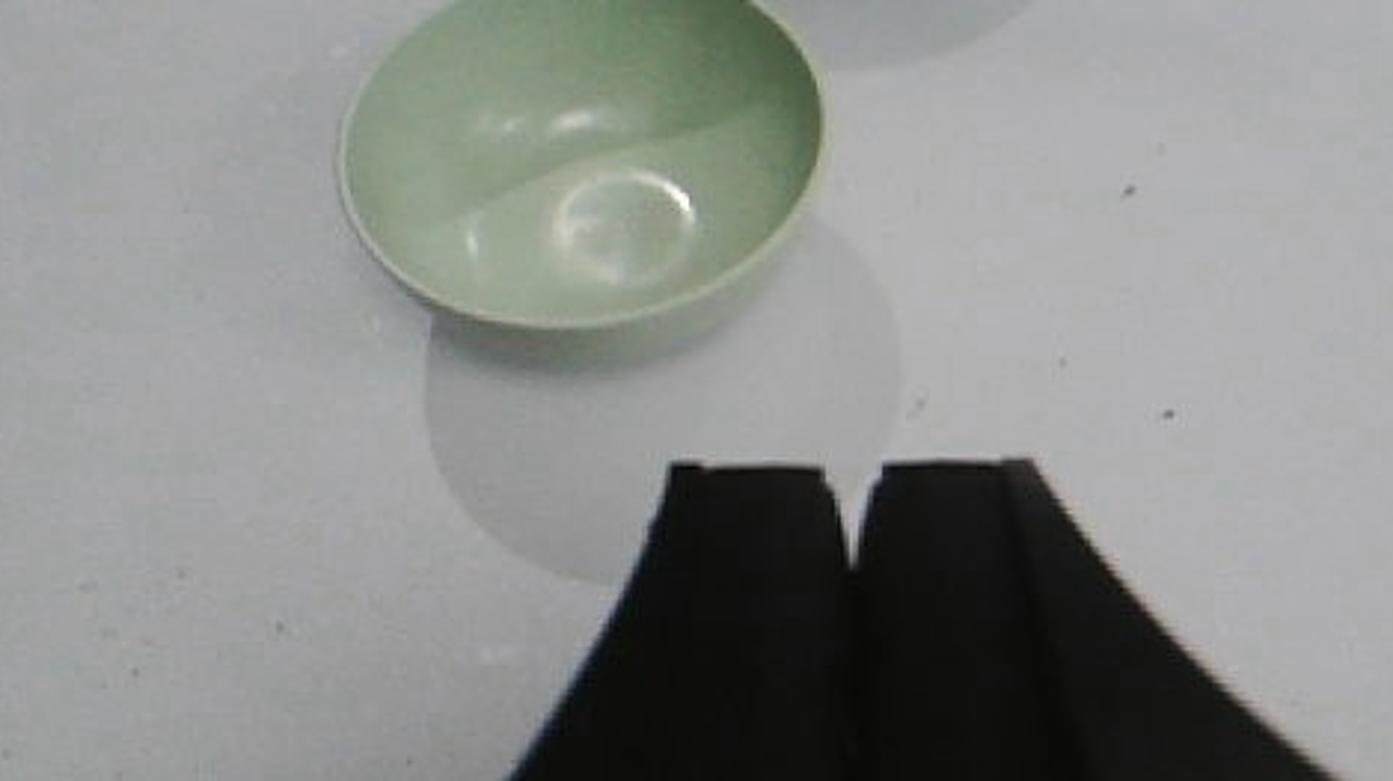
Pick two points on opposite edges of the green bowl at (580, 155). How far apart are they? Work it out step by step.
Physical size ≈ 13.3 cm
Edges: (343, 152), (818, 152)
Size in the image = 818 - 343 = 475 px
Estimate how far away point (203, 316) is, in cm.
43.2
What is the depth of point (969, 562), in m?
0.103
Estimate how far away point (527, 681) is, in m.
0.368
